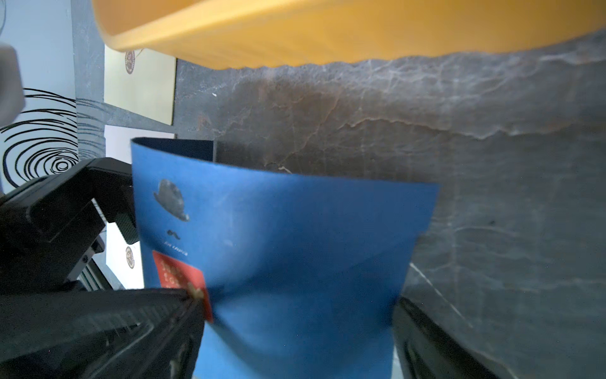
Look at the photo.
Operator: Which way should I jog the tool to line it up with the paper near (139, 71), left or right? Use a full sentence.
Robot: For alignment with the paper near (139, 71), the direction of travel is left.
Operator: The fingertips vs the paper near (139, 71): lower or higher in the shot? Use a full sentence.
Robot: In the shot, the fingertips appear lower than the paper near (139, 71).
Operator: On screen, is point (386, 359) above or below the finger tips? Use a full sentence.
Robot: Point (386, 359) appears below the finger tips in the photo.
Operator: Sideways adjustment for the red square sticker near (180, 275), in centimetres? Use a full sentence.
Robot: Centering the tool tip on the red square sticker near (180, 275) calls for a sideways translation of 5.3 centimetres to the left.
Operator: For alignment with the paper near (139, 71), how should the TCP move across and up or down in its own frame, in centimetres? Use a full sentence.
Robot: The sideways and vertical offset from the gripper's axis to the paper near (139, 71) is 18.4 centimetres to the left and 9.1 centimetres up.
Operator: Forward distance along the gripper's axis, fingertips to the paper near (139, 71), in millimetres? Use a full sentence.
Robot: In the pointing direction, the distance still to close between the jaws and the paper near (139, 71) is 210 millimetres.
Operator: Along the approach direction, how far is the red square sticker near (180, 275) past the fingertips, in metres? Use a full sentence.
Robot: Along where the gripper points, the separation between its tips and the red square sticker near (180, 275) is 0.006 metres.
